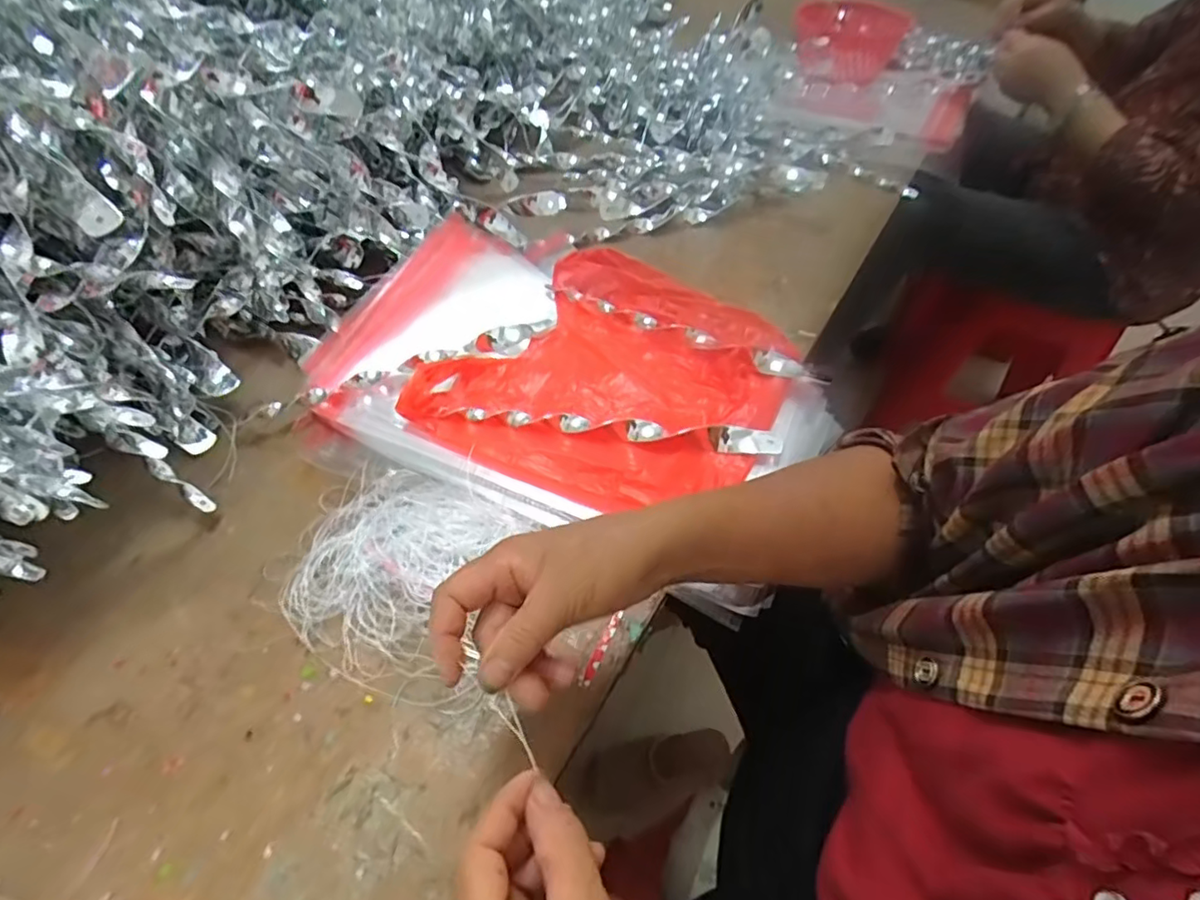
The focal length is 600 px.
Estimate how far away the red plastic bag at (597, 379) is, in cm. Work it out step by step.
Edge pixels: (465, 356), (738, 482)
Physical size: about 26.7 cm
Size in pixels = sqrt((738 - 465)^2 + (482 - 356)^2) = 301 px
Depth = focal length * physical size / size in pixels = 600 * 26.7 / 301 = 53.2 cm
